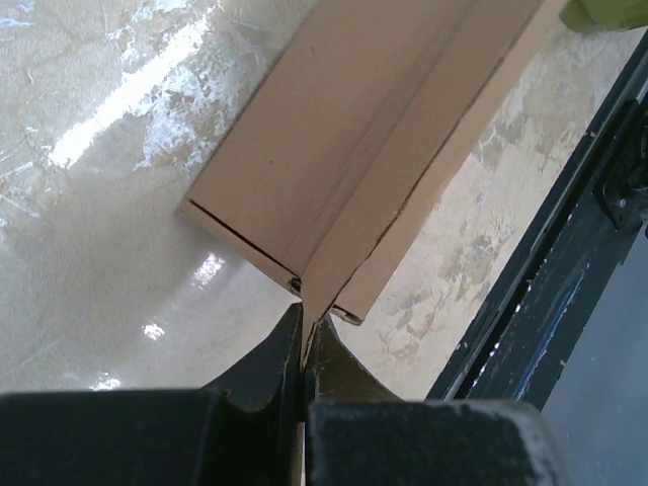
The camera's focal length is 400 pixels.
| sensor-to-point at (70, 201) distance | 18.0 centimetres |
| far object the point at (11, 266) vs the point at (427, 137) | The point at (11, 266) |
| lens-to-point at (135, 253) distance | 19.6 centimetres |
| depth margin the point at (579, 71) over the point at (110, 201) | 19.4 centimetres |
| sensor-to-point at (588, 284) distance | 42.2 centimetres |
